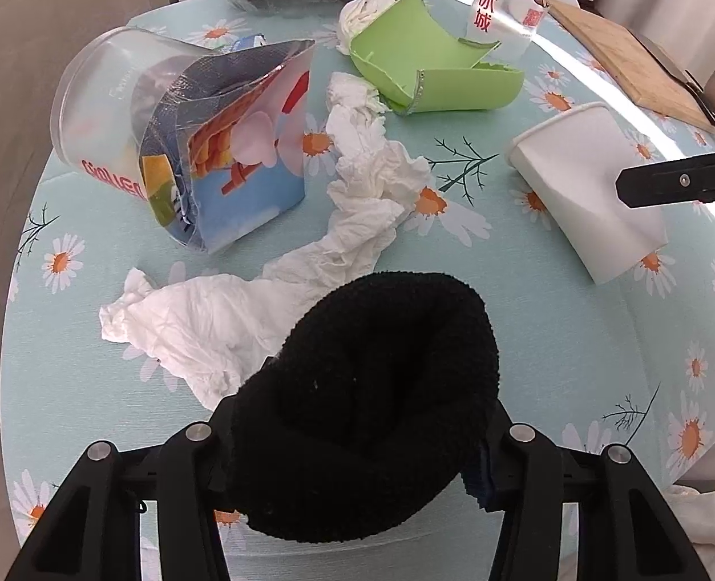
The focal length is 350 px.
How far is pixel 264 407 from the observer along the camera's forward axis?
71 mm

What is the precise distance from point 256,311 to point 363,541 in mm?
111

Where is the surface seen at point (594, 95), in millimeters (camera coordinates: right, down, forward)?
(241, -194, 254)

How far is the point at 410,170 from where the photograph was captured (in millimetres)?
154

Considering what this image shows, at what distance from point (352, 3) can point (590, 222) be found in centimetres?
24.1

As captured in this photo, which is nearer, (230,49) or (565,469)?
(565,469)

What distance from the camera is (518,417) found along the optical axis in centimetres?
14.7

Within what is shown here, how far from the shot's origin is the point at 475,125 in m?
0.214

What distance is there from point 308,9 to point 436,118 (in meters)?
0.190

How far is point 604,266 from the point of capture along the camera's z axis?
14.1 cm

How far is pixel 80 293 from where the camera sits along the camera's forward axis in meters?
0.156

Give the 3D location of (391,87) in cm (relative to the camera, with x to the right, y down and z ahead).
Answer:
(2.1, -12.3, 18.7)

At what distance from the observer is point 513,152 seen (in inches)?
6.80

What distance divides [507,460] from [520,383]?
0.095m

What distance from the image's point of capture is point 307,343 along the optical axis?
83mm

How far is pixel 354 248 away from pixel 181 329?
83 mm

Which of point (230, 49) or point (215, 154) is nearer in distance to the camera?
point (215, 154)

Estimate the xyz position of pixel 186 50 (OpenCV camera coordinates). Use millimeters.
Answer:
(-68, -94, 103)

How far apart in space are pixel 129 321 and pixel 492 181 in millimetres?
214

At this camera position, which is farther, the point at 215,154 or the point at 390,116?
the point at 390,116

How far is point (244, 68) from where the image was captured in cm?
11.3

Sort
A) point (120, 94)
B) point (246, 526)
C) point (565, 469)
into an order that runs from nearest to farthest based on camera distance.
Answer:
point (565, 469) → point (120, 94) → point (246, 526)

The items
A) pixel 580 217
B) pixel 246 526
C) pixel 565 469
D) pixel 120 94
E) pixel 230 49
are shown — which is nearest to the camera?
pixel 565 469
